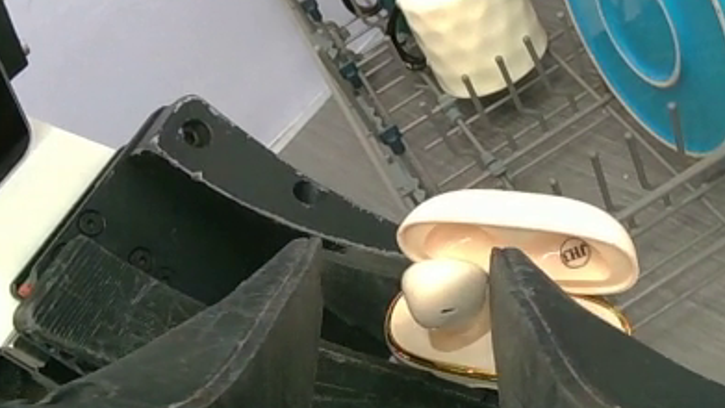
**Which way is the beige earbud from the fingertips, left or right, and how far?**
right by 0.9 cm

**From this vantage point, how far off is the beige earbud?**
approx. 15.3 cm

